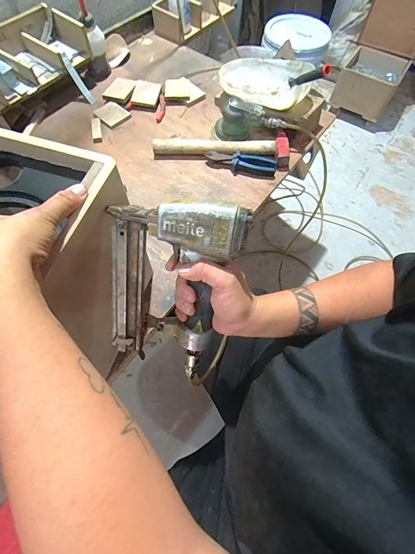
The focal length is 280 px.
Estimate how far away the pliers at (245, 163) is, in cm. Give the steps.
Opposite edges: (205, 156), (277, 165)
Actual size across the view ≈ 18.5 cm
Size in the image = √((277 − 205)² + (165 − 156)²) = 73 px
Depth = focal length × actual size / size in the image = 280 × 18.5 / 73 = 71.0 cm
